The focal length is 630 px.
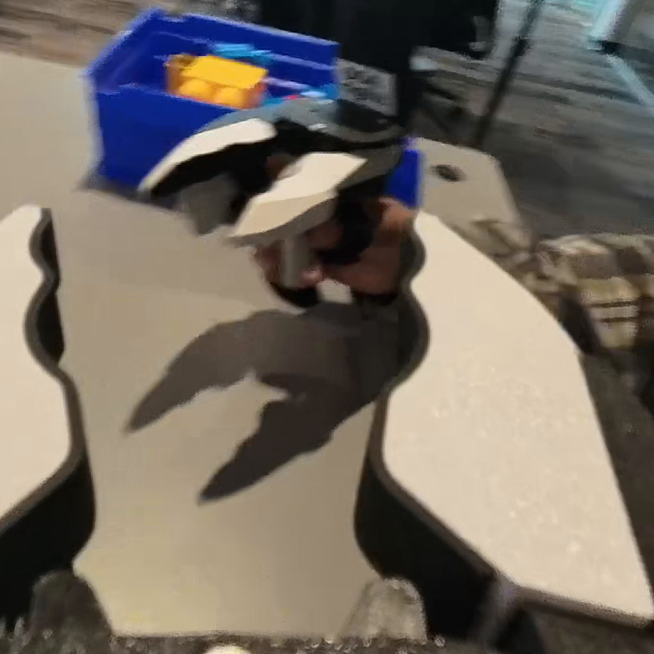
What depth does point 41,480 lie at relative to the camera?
6.8cm

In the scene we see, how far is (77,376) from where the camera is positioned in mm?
383

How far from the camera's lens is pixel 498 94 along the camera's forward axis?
6.080 feet

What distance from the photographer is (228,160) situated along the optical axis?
0.32m

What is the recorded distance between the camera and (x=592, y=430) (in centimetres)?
8.6

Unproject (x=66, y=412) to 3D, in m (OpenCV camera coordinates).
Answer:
(-0.033, 0.010, 0.075)

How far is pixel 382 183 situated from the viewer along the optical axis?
1.049 ft

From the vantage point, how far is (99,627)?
0.06 m

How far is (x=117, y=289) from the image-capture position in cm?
44.7

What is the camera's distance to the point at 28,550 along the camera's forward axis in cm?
6.6

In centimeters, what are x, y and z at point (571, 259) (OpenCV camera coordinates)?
(17.4, -5.4, 48.9)
